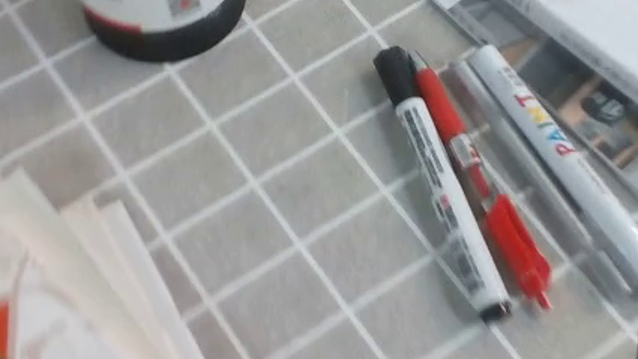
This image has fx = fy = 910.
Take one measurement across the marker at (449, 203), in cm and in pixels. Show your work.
Real size ~ 14.1 cm
Edges: (386, 50), (497, 320)
Size in pixels = sqrt((497 - 386)**2 + (320 - 50)**2) = 292 px
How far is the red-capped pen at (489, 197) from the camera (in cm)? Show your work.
Real size ~ 12.4 cm
Edges: (416, 73), (547, 297)
Size in pixels = sqrt((547 - 416)**2 + (297 - 73)**2) = 259 px
Depth = focal length * real size / size in pixels = 910 * 12.4 / 259 = 43.6 cm
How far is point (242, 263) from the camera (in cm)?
41.1
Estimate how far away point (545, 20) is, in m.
0.450
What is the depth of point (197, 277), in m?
0.408
